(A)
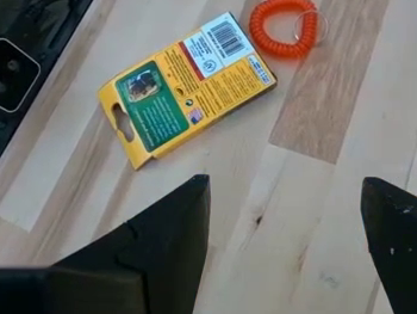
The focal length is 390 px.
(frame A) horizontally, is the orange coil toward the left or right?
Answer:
Right.
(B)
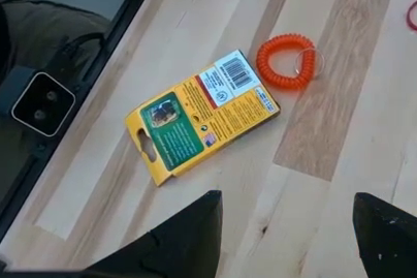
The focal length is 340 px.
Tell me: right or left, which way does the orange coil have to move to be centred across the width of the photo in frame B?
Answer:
Left.
